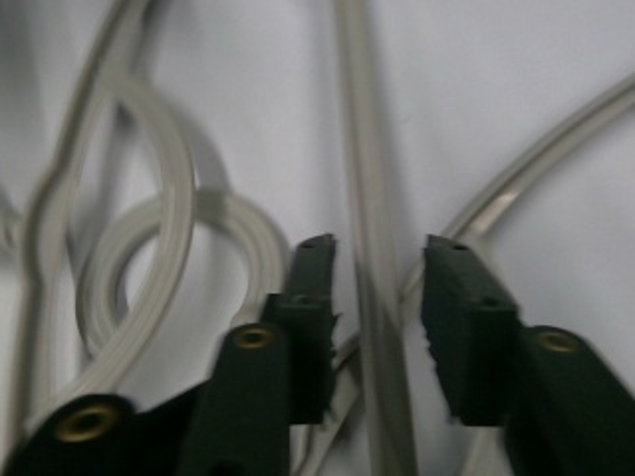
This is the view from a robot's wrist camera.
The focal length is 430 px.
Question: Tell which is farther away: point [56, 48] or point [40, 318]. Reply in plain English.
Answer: Comparing point [40, 318] and point [56, 48], the more distant object is point [56, 48].

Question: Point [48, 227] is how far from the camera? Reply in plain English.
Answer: The camera is separated from point [48, 227] by 14.7 cm.

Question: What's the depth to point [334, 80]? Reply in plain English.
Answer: The image puts point [334, 80] at a depth of 16.6 cm.

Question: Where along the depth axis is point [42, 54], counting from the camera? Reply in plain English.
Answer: In this image, the depth of point [42, 54] is roughly 17.3 cm.

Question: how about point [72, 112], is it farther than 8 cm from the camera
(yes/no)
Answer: Yes.

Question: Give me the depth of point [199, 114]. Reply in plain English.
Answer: Seen from the camera, point [199, 114] lies at a depth of 16.2 cm.

